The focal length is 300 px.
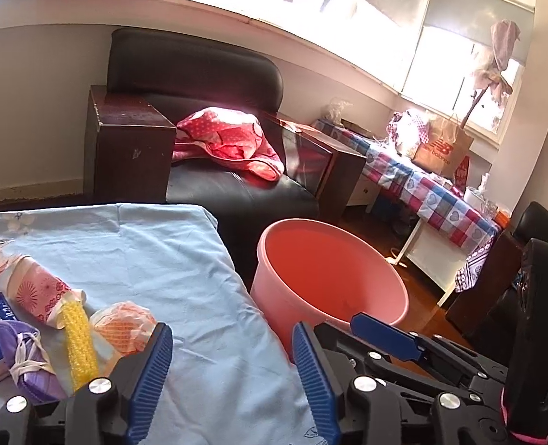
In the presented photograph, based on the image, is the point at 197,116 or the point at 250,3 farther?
the point at 250,3

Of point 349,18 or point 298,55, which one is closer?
point 298,55

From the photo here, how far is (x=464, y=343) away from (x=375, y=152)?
1.147m

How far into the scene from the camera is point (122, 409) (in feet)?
0.200

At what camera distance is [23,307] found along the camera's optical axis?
0.653 ft

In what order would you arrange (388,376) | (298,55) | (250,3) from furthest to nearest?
(298,55), (250,3), (388,376)

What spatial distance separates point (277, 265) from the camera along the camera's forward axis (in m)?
0.453

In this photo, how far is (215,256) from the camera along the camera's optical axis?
0.367 m

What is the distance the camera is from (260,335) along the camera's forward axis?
0.284 m

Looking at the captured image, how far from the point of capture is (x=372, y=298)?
453 mm

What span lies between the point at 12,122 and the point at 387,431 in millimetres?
1420

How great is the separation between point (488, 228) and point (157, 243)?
57.29 inches

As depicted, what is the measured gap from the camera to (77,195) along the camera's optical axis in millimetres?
1209

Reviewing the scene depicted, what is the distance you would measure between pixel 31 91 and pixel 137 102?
0.550 metres

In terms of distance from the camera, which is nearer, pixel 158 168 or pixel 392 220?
pixel 158 168

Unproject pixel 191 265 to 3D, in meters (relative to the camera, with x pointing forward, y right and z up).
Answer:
(0.356, -0.102, -0.052)

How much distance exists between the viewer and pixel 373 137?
1.871 metres

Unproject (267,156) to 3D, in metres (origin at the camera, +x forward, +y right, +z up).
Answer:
(1.204, -0.022, 0.270)

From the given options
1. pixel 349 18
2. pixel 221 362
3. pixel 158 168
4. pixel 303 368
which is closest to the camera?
pixel 303 368

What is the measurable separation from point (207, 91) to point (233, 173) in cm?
43.5

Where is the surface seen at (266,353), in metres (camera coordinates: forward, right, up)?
(0.268, -0.005, -0.125)

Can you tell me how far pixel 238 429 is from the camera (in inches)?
7.74

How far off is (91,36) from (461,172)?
227.7 centimetres
